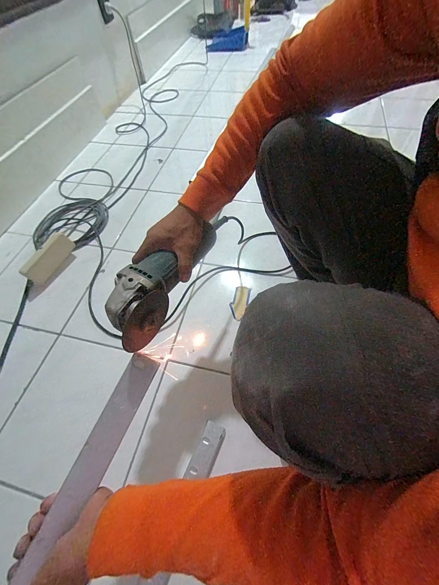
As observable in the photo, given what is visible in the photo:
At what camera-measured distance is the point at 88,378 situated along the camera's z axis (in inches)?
22.43

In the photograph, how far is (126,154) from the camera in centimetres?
107.6

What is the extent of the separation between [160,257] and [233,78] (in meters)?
1.552

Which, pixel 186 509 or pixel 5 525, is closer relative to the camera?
pixel 186 509

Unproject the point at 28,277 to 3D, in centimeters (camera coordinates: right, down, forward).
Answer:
(-52.4, -4.2, 67.6)

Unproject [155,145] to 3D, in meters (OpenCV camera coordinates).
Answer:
(-0.277, -0.634, 1.065)

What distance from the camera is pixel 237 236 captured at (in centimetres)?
77.0

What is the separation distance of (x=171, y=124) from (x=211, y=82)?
1.567 feet

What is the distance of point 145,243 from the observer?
375 millimetres

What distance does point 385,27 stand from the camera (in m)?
0.222

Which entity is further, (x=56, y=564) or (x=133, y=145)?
(x=133, y=145)

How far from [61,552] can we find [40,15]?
1.366 meters

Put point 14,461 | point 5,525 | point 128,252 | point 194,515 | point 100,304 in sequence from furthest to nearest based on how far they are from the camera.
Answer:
point 128,252, point 100,304, point 14,461, point 5,525, point 194,515

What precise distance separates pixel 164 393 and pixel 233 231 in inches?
19.45

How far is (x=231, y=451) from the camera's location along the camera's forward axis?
0.481 meters

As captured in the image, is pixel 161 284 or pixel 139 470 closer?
pixel 161 284

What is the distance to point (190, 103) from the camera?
1.247 m

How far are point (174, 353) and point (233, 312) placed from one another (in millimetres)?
182

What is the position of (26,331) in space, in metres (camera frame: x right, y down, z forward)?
(-0.501, 0.101, 0.641)

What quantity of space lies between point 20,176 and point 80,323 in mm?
641

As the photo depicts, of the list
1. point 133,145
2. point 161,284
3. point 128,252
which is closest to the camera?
point 161,284

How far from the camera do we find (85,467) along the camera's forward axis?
0.288 metres

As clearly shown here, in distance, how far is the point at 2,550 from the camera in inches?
16.22
